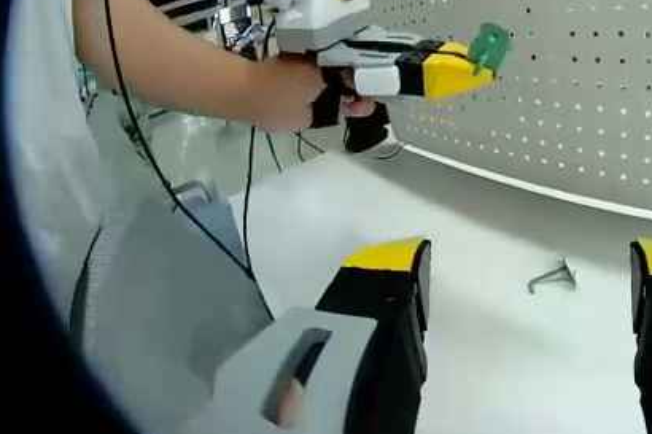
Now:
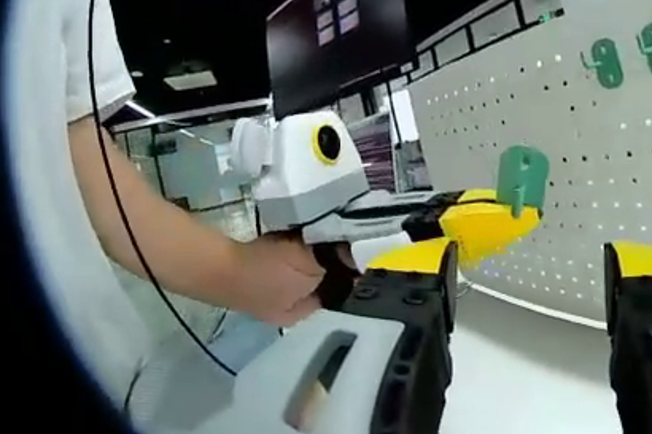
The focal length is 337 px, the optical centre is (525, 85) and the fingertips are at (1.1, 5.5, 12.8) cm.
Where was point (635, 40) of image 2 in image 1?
out of view
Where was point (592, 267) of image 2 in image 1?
[528, 135]
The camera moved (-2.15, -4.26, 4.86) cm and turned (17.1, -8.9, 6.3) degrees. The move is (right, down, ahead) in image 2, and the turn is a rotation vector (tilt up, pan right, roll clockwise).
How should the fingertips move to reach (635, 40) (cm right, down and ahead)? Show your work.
Match in image 1: out of view, so can't triangulate
Depth ≈ 27.5 cm
Right of the camera ≈ 9.4 cm
Down from the camera ≈ -3.8 cm
Offset = (right, down, depth) - fingertips = (9.4, -3.8, 27.5) - (1.1, 5.5, 12.8) = (8.3, -9.3, 14.7) cm
Would the fingertips close on that exact spot? no
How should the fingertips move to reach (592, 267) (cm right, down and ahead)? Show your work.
Match in image 1: (528, 135)
Lens distortion: too large to triangulate
Depth ≈ 33.6 cm
Right of the camera ≈ 7.6 cm
Down from the camera ≈ 20.6 cm
Offset = (right, down, depth) - fingertips = (7.6, 20.6, 33.6) - (1.1, 5.5, 12.8) = (6.5, 15.1, 20.8) cm
Would the fingertips close on that exact spot? no
